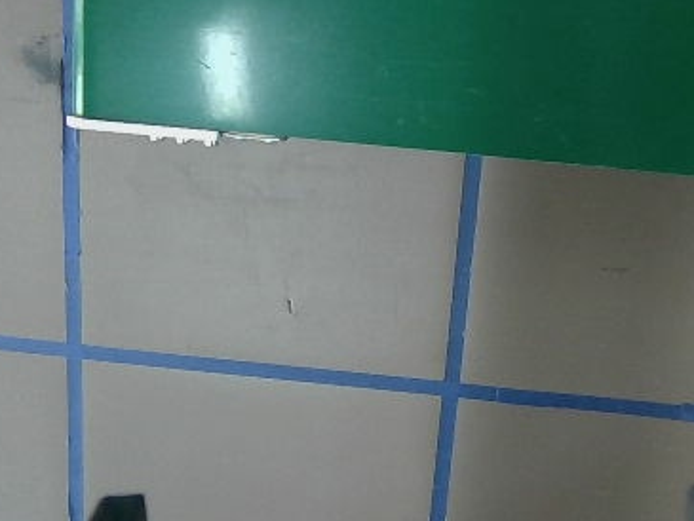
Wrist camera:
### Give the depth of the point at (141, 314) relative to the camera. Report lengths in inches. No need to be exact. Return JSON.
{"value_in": 22}

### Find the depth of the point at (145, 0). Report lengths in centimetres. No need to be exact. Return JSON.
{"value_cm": 43}

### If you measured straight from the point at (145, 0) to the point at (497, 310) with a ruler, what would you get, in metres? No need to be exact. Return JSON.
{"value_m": 0.27}

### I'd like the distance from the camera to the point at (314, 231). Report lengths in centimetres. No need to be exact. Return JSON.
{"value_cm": 53}

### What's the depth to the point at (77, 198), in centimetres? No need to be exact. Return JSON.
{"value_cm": 54}

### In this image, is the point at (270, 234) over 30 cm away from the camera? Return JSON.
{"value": true}

